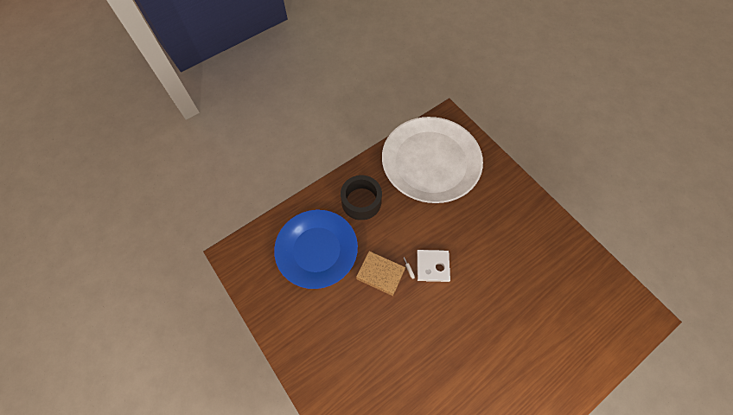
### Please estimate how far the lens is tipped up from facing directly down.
25 deg

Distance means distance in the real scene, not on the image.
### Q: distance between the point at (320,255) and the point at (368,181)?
215 mm

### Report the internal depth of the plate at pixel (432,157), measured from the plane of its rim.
17 mm

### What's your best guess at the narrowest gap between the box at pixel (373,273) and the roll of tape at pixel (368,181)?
90 mm

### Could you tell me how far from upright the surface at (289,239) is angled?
71 deg

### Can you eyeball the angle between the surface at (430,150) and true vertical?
90 deg

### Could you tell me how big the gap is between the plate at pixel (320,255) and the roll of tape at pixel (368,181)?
18 mm

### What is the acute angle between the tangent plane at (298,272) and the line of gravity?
71 deg

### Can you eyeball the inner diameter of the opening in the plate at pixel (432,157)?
253 mm

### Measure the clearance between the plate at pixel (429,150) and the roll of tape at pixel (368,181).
36 mm

